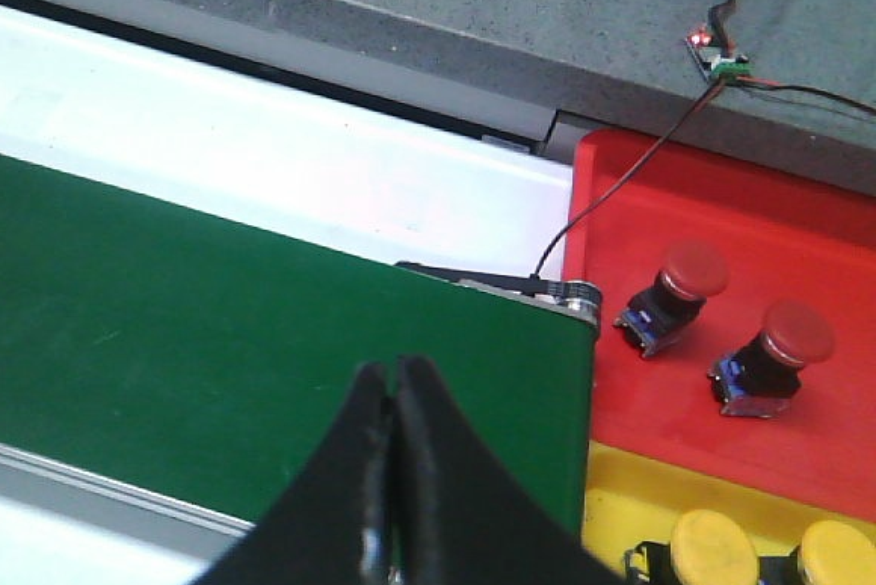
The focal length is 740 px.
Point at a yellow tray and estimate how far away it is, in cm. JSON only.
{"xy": [636, 498], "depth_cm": 40.6}
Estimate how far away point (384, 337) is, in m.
0.373
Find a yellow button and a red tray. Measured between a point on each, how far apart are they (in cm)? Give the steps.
Yellow button: at (713, 554), depth ≈ 31.8 cm
Red tray: at (796, 239), depth ≈ 55.1 cm
Difference across the image ≈ 20.5 cm
Depth difference = 55.1 − 31.8 = 23.3 cm
Distance = √(difference across the image² + depth difference²) = √(20.5² + 23.3²) = 31.0 cm
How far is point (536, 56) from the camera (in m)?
0.504
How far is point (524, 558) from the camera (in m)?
0.065
